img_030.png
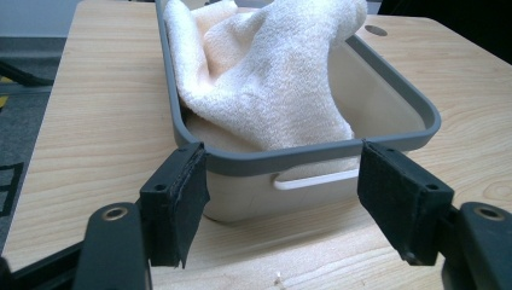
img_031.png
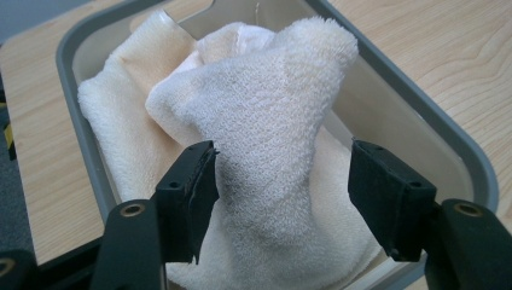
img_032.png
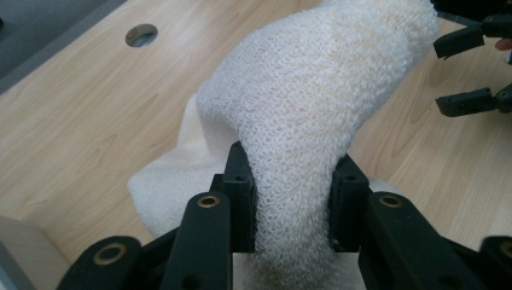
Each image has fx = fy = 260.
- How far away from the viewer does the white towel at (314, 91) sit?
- 3.1 inches or so.
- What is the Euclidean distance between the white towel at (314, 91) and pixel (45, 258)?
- Looks like 10.7 inches.
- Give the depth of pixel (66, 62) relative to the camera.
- Roughly 14.8 inches from the viewpoint.
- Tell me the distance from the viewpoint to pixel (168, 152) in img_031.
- Close to 7.6 inches.
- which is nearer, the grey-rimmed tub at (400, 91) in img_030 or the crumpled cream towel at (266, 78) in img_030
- Going with the crumpled cream towel.
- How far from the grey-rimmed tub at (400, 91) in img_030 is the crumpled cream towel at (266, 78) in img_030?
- roughly 5.4 inches
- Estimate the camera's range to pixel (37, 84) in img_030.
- Somewhere near 43.5 inches.
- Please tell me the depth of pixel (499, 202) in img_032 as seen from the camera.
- That's 9.7 inches.
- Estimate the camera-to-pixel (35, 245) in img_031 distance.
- It's roughly 9.2 inches from the lens.
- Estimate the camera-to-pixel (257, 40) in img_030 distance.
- It's 7.1 inches away.
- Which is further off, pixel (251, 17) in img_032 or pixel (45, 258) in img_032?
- Pixel (251, 17) in img_032 is the more distant one.
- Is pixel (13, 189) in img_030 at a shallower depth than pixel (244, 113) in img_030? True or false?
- false
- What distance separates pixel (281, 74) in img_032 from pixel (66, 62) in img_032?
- Around 16.6 inches.
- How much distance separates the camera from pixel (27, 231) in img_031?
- Depth: 35.9 inches.
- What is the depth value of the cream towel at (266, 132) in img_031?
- The cream towel at (266, 132) in img_031 sits about 4.0 inches away.
